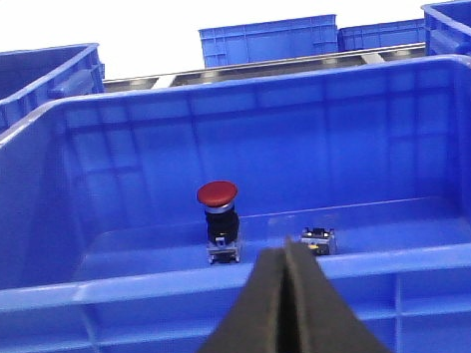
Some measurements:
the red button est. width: 3.9 centimeters
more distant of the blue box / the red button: the red button
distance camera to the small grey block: 45.0 centimeters
